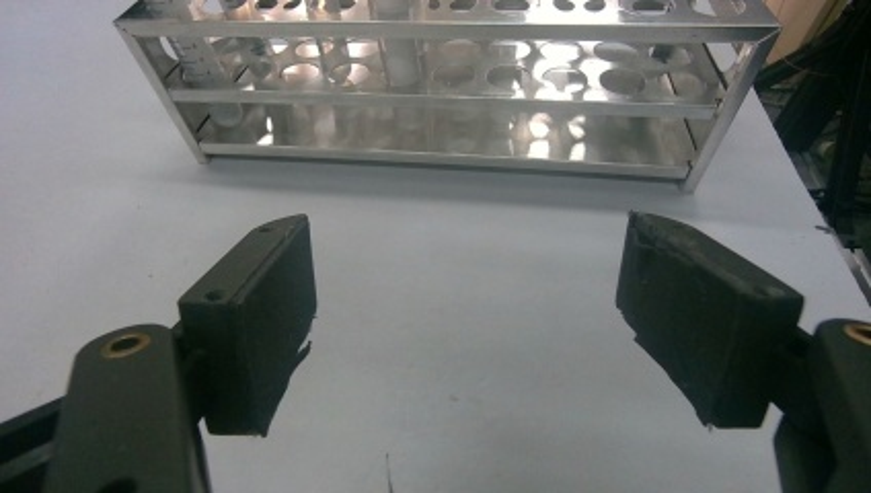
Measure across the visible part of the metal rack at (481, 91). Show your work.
Actual size ≈ 24.2 cm
Opposite edges: (159, 95), (744, 95)
Size in pixels = 744 - 159 = 585 px
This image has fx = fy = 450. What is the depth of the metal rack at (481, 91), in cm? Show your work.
Distance = focal length · actual size / size in pixels = 450 · 24.2 / 585 = 18.6 cm
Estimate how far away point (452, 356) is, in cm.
15.6
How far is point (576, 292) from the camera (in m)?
0.170
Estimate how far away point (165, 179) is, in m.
0.225
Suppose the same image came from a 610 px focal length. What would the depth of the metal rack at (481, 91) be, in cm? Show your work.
Distance = focal length · actual size / size in pixels = 610 · 24.2 / 585 = 25.2 cm
